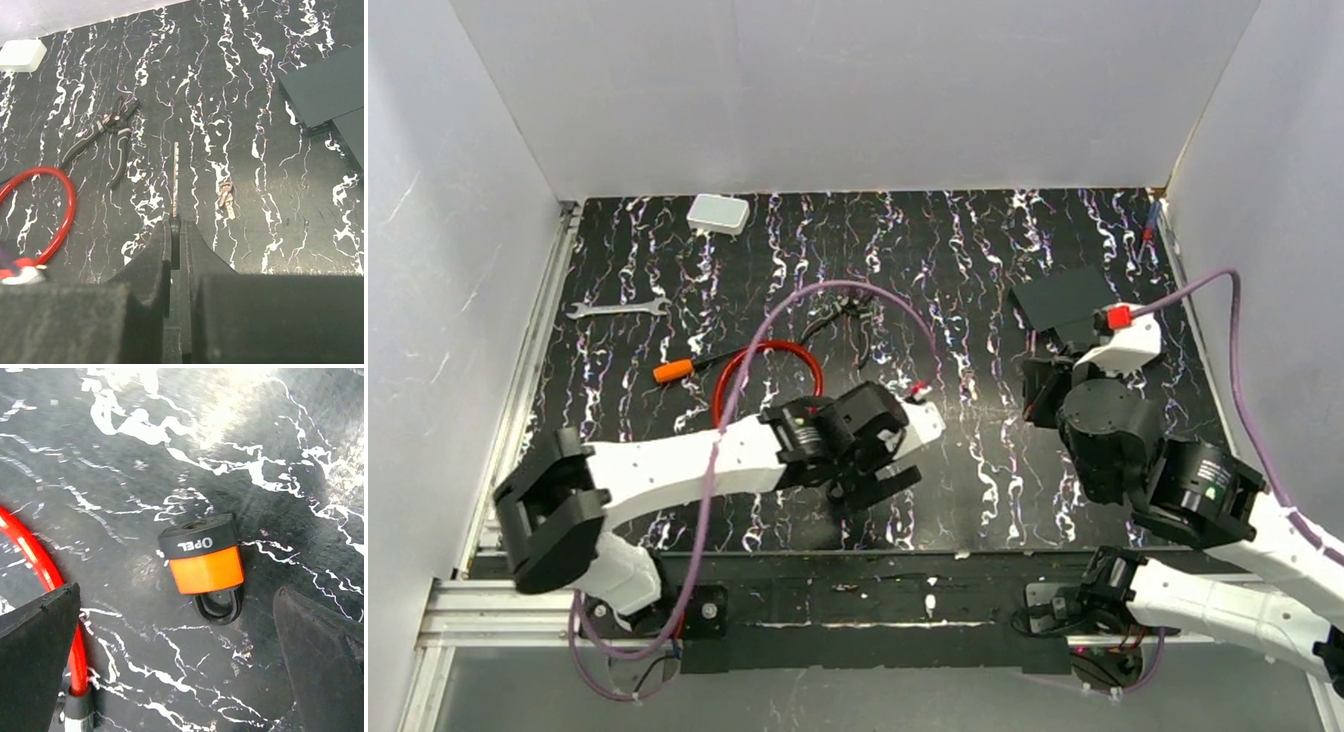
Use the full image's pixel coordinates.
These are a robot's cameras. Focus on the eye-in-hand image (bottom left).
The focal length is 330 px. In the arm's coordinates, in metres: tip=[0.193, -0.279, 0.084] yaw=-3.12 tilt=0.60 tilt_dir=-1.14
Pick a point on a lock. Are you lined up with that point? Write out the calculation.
Lock: at (204, 558)
Spot straight below the gripper: (197, 557)
Error right in the image: about 0.004 m
Error up in the image: about 0.000 m
Image right, in the arm's axes = (cos(yaw), sin(yaw)) = (cos(-3.12), sin(-3.12)) = (-1.000, -0.022)
Image up, in the arm's axes = (-sin(yaw), cos(yaw)) = (0.022, -1.000)
Move = error right * image right + error up * image up = 0.004 * (-1.000, -0.022) + 0.000 * (0.022, -1.000) = (-0.004, 0.000) m
Goal = tip + move = (0.193, -0.279) + (-0.004, 0.000) = (0.189, -0.279) m
Length of the move = sqrt((-0.004)^2 + 0.000^2) = 0.004 m
Lined up (within 0.02 m)? 0.004 < 0.02, so yes
